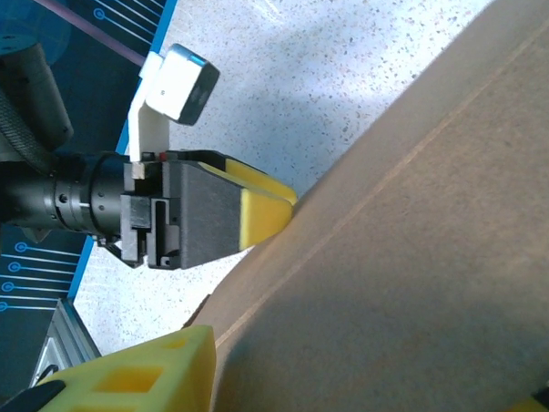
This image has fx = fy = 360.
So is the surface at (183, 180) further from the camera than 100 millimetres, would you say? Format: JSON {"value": true}
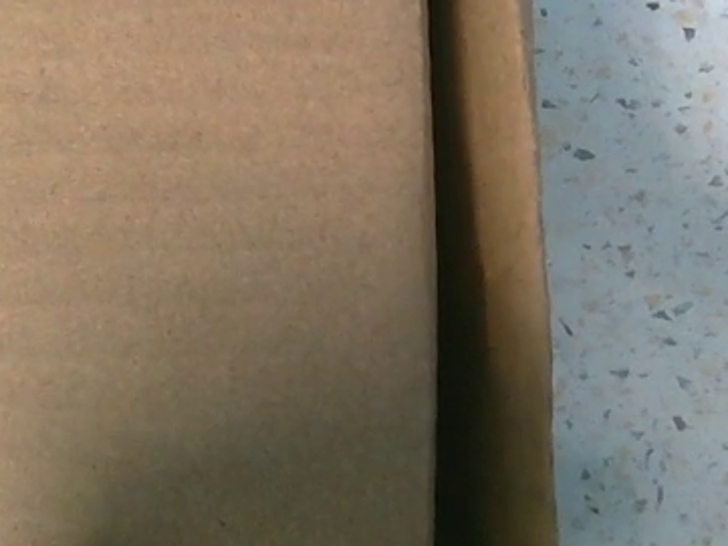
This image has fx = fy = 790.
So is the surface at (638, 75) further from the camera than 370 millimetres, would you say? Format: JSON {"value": false}
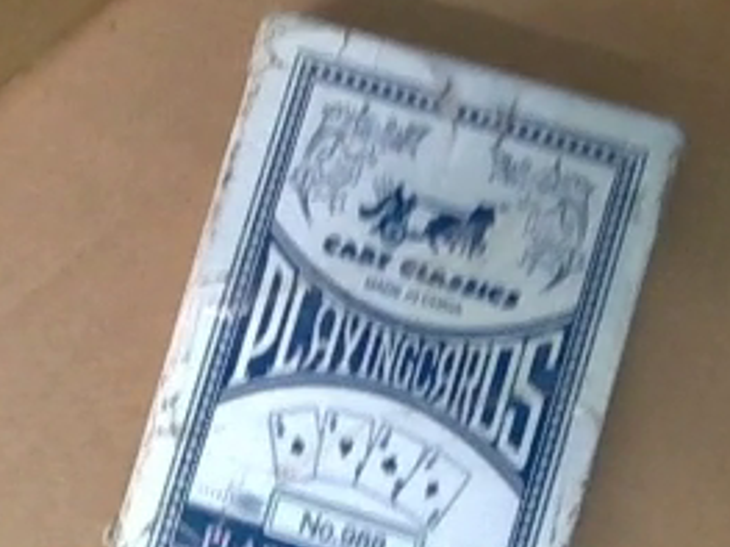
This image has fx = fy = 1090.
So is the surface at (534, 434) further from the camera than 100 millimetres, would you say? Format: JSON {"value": true}
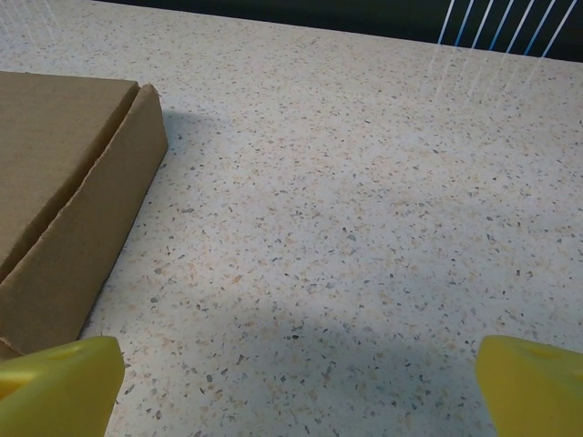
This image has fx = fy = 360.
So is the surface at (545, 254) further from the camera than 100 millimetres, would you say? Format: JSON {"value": true}
